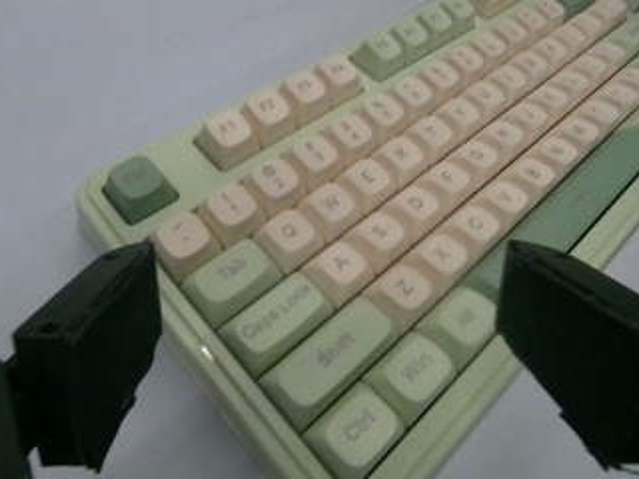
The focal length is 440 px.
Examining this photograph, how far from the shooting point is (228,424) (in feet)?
0.442

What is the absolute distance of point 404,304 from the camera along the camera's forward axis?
0.131 m

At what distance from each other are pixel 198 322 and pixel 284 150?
72 millimetres

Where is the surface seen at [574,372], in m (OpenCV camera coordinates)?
(0.044, 0.023, 0.078)

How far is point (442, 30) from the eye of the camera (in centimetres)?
20.9

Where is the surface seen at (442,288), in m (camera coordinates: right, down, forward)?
(0.038, 0.015, 0.138)

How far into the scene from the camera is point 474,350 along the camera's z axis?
5.06 inches

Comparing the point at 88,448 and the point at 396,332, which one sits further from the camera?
the point at 396,332

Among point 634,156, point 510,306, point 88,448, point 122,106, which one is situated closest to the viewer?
point 88,448

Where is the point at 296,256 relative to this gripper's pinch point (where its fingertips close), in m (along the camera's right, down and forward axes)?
(-0.008, -0.002, 0.023)

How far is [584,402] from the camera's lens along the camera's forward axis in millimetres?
76

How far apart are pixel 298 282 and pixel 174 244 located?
0.129 ft

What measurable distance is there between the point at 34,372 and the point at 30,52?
240 millimetres

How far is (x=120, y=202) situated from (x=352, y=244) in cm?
7.7

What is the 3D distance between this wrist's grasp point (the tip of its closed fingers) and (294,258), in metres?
0.024

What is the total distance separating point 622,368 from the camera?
0.225 feet

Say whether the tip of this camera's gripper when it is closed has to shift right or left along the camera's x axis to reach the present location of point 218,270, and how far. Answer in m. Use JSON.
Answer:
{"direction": "left", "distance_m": 0.030}

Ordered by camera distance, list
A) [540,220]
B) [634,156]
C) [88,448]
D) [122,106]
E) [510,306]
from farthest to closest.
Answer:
1. [122,106]
2. [634,156]
3. [540,220]
4. [510,306]
5. [88,448]

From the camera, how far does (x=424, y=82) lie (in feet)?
0.624

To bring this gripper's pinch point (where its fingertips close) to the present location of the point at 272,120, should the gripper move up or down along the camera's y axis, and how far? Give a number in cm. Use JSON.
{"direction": "up", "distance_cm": 5.2}

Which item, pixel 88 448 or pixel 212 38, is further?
pixel 212 38

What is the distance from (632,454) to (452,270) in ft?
0.245

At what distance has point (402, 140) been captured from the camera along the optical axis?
16.9cm

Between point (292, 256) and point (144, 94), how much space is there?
0.139 m

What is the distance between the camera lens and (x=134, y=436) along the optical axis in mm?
129

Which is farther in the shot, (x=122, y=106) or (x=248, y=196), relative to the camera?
(x=122, y=106)

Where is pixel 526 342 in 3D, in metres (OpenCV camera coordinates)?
(0.041, 0.020, 0.089)
